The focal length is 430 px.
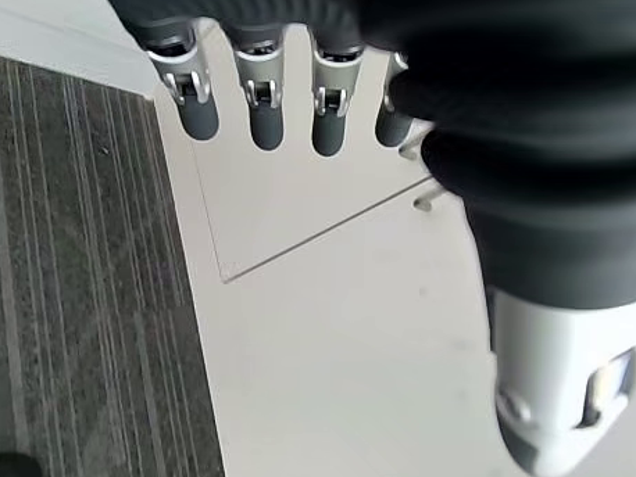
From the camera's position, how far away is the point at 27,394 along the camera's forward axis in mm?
532

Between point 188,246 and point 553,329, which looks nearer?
point 553,329

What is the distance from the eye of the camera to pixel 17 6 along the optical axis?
2.043 ft

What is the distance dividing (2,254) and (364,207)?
0.465 meters

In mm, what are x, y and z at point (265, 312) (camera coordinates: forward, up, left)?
(626, -107, 76)

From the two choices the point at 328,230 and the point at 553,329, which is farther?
the point at 328,230

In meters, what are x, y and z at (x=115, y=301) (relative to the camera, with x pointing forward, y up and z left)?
(0.643, -0.092, 0.293)

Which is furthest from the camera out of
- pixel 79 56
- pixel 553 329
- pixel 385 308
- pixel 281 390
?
pixel 79 56

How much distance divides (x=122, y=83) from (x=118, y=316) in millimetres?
429

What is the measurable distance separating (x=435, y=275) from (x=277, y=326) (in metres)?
0.261

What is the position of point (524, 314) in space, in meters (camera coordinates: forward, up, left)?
(0.065, -0.012, -0.031)

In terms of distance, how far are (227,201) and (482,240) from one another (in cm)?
66.9

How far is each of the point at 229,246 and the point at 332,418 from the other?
311 millimetres

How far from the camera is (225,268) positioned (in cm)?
70.5

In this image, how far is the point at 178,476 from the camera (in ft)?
1.988

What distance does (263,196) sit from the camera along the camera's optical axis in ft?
2.107

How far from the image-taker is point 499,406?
3.20 inches

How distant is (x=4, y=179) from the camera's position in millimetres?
610

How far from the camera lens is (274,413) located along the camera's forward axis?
60.3 centimetres

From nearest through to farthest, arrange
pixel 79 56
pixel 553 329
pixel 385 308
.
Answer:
pixel 553 329 → pixel 385 308 → pixel 79 56

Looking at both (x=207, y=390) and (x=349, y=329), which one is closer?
(x=349, y=329)

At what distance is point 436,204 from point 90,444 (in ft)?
1.681

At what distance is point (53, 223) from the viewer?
62.9cm
